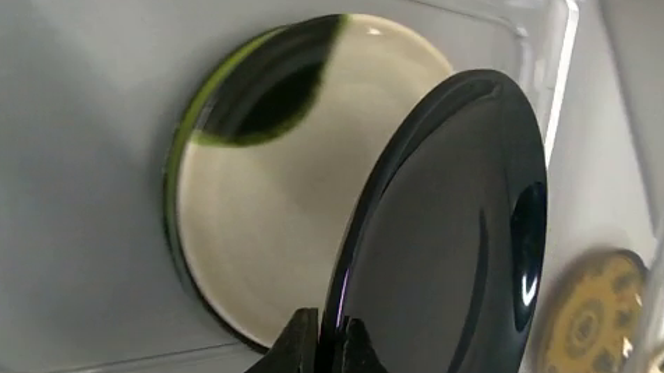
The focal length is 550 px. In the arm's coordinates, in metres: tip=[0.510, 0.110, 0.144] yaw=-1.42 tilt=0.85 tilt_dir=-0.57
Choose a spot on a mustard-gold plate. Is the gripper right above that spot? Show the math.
Mustard-gold plate: at (590, 330)
Going straight down, the gripper lands at: (198, 253)
Gap right in the image ≈ 0.345 m
Gap up in the image ≈ -0.124 m
Image right, in the arm's axes = (cos(yaw), sin(yaw)) = (cos(-1.42), sin(-1.42)) = (0.150, -0.989)
Image up, in the arm's axes = (-sin(yaw), cos(yaw)) = (0.989, 0.150)
Move = gap right × image right + gap up × image up = 0.345 × (0.150, -0.989) + (-0.124) × (0.989, 0.150) = (-0.071, -0.360) m
Target = tip + move = (0.510, 0.110) + (-0.071, -0.360) = (0.439, -0.250) m
Distance to move = √((-0.071)² + (-0.360)²) = 0.367 m
Lined up (within 0.02 m)? 0.367 ≥ 0.02, so no
